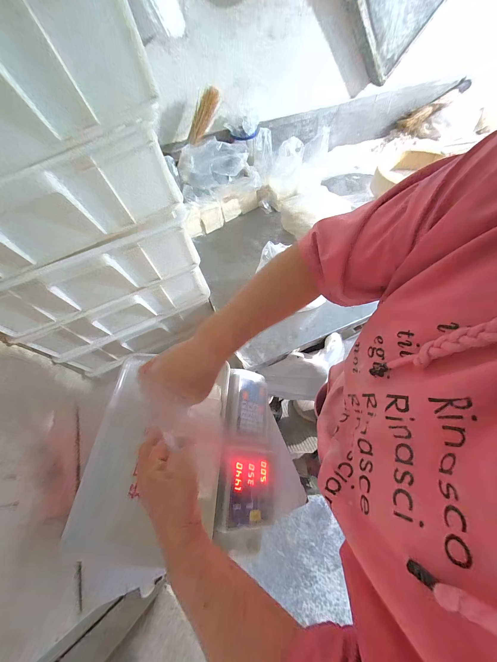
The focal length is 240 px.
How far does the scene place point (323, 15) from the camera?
713 millimetres

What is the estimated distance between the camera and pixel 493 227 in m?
0.148

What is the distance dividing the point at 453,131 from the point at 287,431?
1.726 meters

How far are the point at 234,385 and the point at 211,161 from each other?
0.673 meters

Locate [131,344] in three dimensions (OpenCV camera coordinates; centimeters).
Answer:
(-33.1, 3.8, 66.8)

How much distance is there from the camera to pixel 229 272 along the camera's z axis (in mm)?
785

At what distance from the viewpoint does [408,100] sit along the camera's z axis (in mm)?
1084

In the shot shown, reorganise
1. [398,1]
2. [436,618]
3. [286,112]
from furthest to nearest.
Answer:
[286,112]
[398,1]
[436,618]

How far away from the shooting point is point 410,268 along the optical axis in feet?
0.674

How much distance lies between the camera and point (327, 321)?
65.3 centimetres

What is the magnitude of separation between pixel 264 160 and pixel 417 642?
1.052m

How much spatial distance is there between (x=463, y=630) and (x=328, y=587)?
1195 mm

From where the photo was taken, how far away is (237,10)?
580mm

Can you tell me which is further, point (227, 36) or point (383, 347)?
point (227, 36)

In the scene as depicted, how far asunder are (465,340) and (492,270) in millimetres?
47

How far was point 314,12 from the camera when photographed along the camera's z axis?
2.230 feet

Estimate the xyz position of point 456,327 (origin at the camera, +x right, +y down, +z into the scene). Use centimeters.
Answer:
(14.5, -0.2, 16.5)

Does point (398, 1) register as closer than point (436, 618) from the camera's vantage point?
No

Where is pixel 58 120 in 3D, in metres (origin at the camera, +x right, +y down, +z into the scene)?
(-0.218, -0.242, 0.270)

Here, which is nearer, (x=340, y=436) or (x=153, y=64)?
(x=340, y=436)

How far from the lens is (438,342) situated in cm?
16.6

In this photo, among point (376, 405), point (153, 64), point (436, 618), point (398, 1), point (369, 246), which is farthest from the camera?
point (398, 1)

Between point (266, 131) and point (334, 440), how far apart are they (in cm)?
92.9
